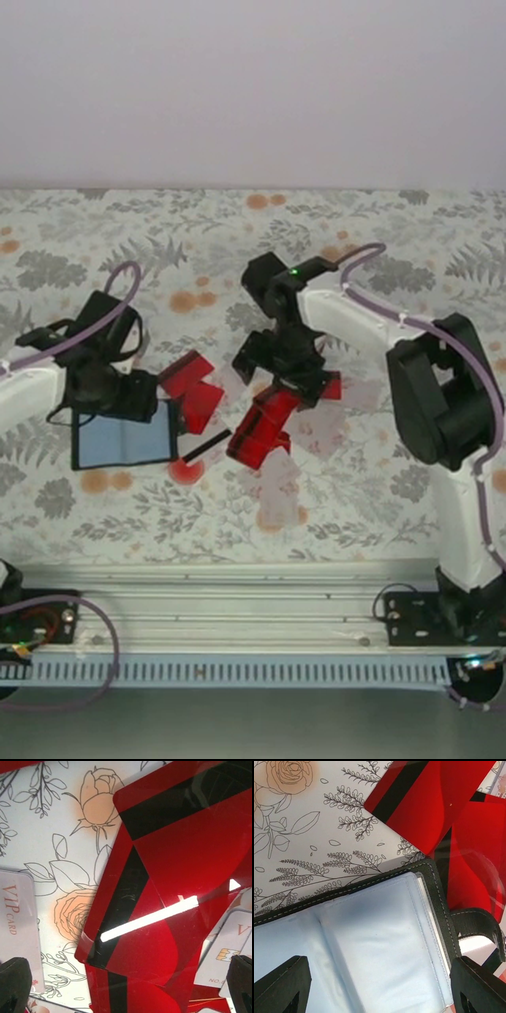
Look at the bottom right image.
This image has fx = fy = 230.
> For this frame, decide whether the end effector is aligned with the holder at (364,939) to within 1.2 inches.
Yes
